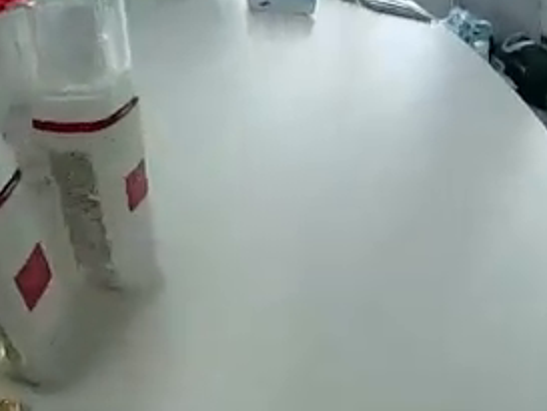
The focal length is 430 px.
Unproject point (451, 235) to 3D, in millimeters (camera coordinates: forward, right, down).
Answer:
(238, 107, 11)

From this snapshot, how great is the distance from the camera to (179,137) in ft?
0.907

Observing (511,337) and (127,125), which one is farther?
(511,337)

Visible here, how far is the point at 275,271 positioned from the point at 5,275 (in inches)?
4.85

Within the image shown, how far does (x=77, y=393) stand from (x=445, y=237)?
0.209 metres

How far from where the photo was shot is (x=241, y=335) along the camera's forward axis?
0.162m

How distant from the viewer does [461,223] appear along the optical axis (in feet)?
0.819

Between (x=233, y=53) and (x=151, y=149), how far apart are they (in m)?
0.217

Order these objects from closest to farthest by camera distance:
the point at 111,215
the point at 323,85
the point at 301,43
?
the point at 111,215 → the point at 323,85 → the point at 301,43

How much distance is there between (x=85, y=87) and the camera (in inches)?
4.43

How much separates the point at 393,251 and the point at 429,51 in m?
0.504

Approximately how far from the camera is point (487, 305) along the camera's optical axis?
20.0 cm

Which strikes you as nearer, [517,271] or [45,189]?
[45,189]

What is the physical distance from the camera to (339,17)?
672 millimetres

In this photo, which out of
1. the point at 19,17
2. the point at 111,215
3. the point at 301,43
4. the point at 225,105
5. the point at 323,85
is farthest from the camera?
the point at 301,43

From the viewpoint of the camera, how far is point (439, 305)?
0.633 feet

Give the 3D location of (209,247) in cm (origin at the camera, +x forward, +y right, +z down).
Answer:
(19.8, -3.0, 2.0)

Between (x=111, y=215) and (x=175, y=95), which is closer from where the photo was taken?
(x=111, y=215)

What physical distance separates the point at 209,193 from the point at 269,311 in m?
0.084

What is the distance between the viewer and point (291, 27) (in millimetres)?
559

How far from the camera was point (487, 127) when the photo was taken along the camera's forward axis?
0.395 metres

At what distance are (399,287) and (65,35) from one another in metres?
0.172

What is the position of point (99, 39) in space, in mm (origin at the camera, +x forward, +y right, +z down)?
(107, -44, -50)
